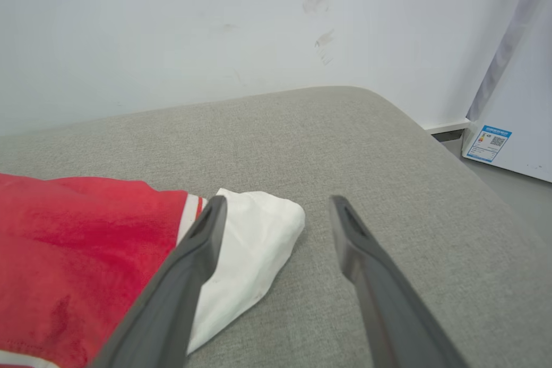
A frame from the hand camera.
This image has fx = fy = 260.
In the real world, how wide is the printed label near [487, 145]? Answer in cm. 7.1 cm, roughly.
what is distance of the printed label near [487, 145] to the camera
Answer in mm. I'd say 702 mm.
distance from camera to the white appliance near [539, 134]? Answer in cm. It's roughly 62.2 cm from the lens.
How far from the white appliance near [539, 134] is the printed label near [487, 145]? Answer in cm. Just about 11.1 cm.
